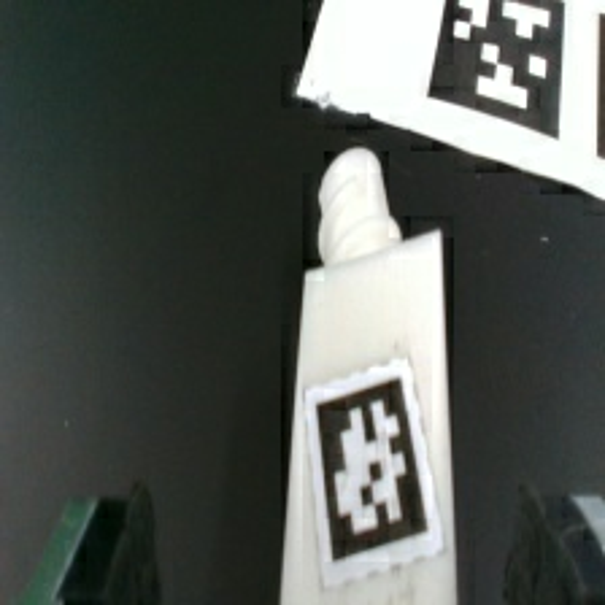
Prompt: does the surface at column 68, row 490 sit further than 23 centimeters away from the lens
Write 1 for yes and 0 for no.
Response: 0

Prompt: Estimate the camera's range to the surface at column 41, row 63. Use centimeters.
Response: 20.0 centimeters from the camera.

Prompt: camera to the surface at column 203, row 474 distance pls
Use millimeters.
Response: Its depth is about 131 millimeters.

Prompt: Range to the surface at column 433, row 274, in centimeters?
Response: Approximately 10.2 centimeters.

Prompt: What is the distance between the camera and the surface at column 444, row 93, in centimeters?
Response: Roughly 17.0 centimeters from the viewpoint.

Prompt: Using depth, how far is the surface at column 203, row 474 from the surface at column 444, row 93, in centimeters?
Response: My estimate is 12.2 centimeters.

